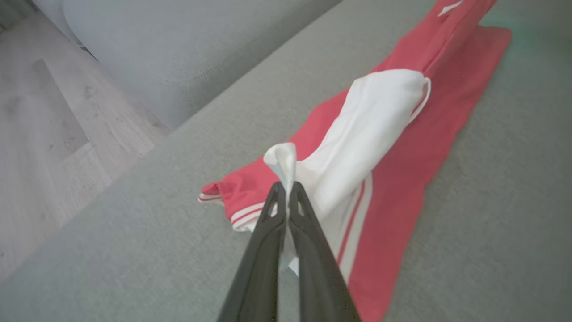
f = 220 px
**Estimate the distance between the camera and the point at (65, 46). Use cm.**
138.3 centimetres

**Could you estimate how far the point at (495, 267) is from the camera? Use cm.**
16.3 centimetres

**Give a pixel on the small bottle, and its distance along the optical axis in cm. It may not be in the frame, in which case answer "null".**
null

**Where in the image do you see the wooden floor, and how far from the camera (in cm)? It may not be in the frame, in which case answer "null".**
(49, 133), 92.8 centimetres

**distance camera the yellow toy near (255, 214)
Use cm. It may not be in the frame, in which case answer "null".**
null

